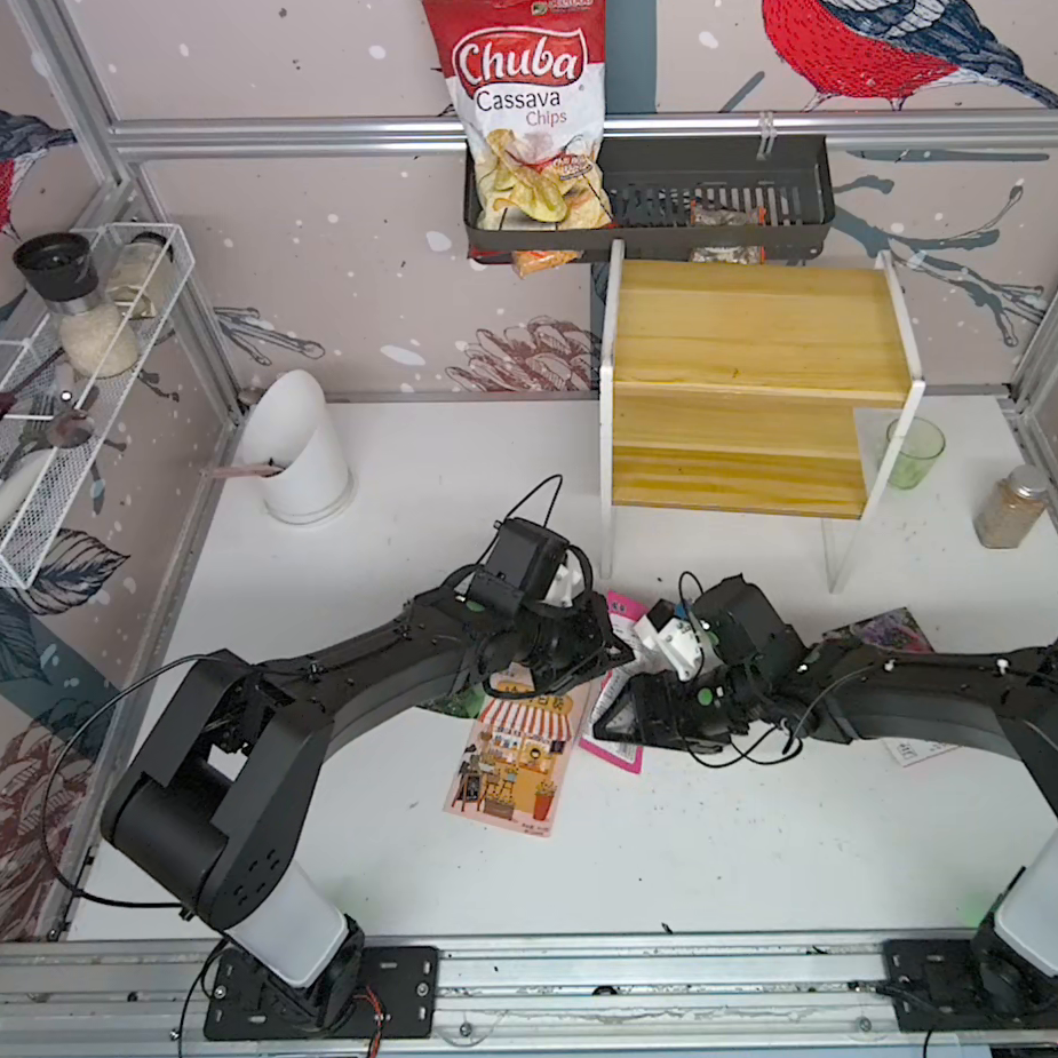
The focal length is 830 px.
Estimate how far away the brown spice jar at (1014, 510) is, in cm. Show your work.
Edge pixels: (981, 542), (1047, 477)
Actual span ≈ 11.8 cm
Apparent span = √((1047 − 981)² + (542 − 477)²) = 93 px
Depth = focal length × actual span ÷ apparent span = 830 × 11.8 ÷ 93 = 105.3 cm
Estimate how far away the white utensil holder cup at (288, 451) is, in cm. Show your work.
Edge pixels: (263, 380), (314, 522)
Actual span ≈ 19.1 cm
Apparent span = √((314 − 263)² + (522 − 380)²) = 151 px
Depth = focal length × actual span ÷ apparent span = 830 × 19.1 ÷ 151 = 105.0 cm
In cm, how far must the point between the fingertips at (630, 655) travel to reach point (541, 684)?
10.9
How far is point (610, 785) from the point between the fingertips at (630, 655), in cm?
13.5
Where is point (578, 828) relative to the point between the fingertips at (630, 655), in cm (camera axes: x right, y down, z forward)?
-5.5, 16.7, -3.3
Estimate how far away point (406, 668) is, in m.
0.574
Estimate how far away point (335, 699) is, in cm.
50.5
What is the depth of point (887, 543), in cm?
106.7
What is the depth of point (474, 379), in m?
1.263
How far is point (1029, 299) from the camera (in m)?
1.199
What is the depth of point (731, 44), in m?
0.915
